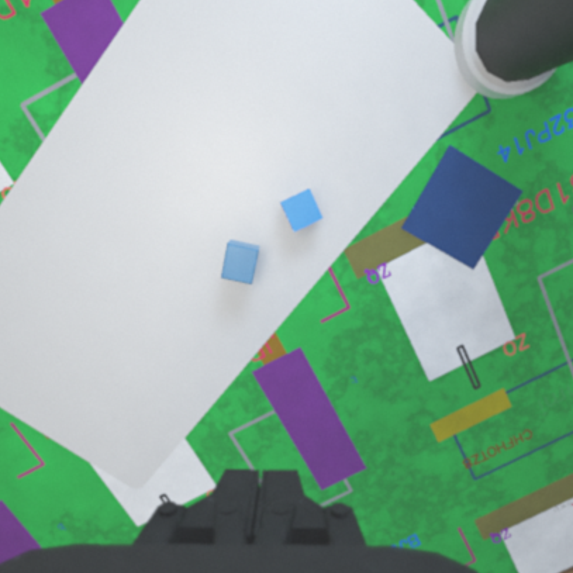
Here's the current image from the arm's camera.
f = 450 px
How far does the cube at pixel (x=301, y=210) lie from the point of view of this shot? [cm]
I'd say 37.9cm.
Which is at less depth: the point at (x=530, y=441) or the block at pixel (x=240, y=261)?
It's the block at pixel (x=240, y=261).
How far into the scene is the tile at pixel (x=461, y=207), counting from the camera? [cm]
About 40.9cm from the camera.
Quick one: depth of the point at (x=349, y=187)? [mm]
Around 404mm.
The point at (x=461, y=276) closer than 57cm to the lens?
yes
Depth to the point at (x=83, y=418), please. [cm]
43.5cm, roughly.
